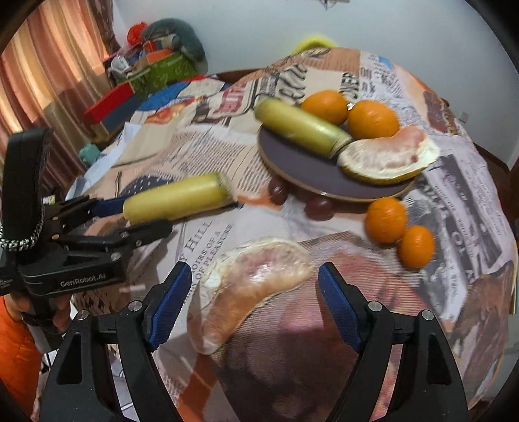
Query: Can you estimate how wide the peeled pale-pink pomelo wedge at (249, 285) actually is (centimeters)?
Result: 4.2 cm
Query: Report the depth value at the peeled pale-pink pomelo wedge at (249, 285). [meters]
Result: 0.129 m
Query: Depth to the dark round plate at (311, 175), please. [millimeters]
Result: 190 mm
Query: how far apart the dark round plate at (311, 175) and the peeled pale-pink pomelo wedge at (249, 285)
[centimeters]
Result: 12.1 cm
